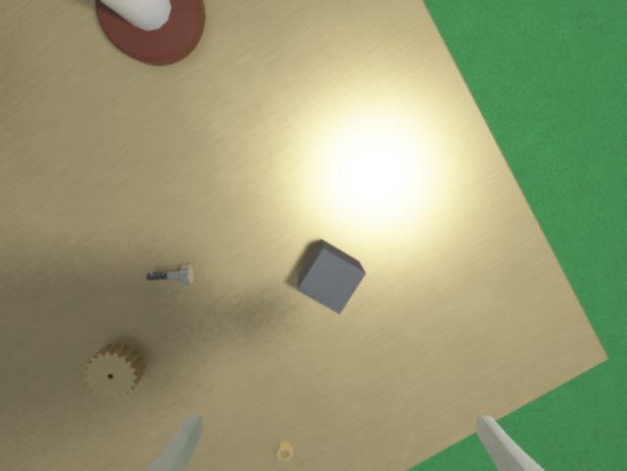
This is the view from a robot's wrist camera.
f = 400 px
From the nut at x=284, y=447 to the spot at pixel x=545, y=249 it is 14 inches.
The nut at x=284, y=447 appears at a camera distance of 17 inches.
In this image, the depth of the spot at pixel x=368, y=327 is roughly 17 inches.
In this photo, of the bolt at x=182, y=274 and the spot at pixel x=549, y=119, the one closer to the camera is the bolt at x=182, y=274.
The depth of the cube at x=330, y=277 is 14 inches.
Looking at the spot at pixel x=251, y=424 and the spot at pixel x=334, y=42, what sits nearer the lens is the spot at pixel x=334, y=42.
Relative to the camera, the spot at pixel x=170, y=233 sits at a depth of 16 inches.
